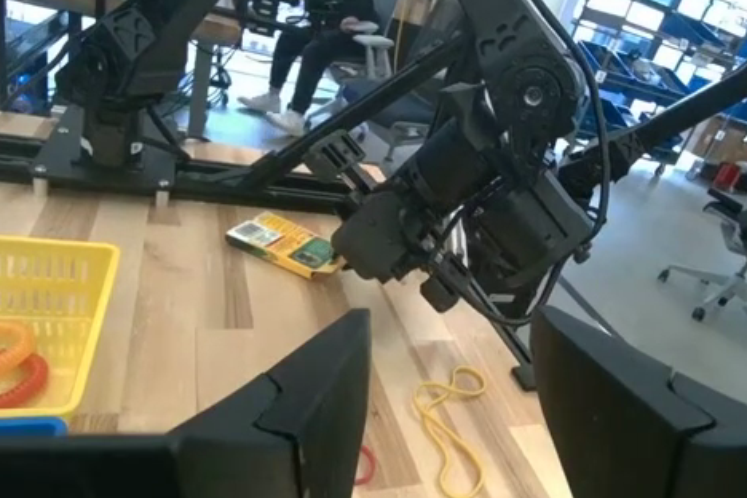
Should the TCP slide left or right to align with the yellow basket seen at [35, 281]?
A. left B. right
A
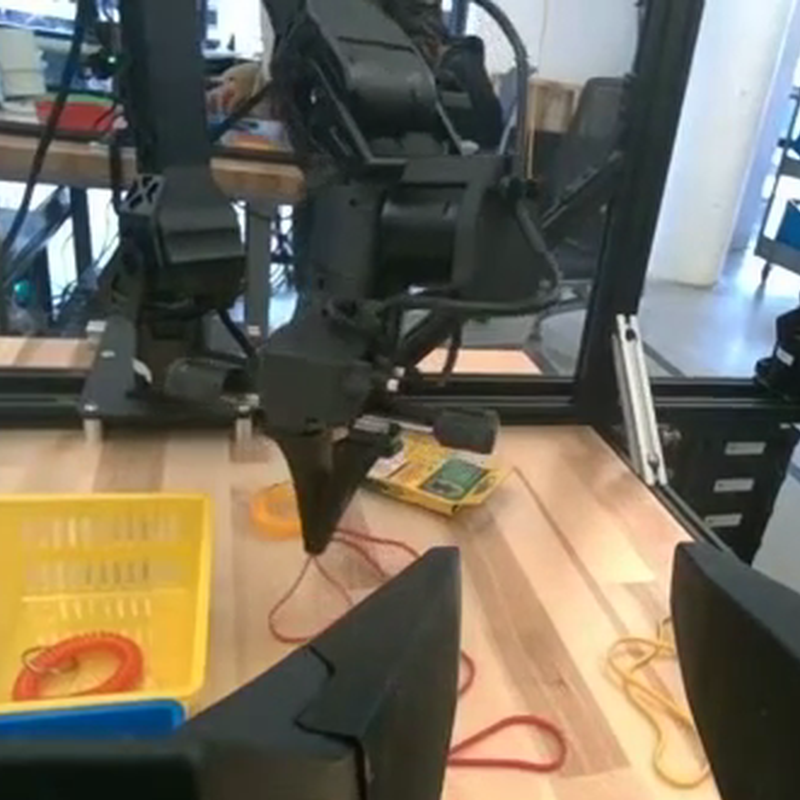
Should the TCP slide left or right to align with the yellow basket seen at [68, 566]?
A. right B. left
B
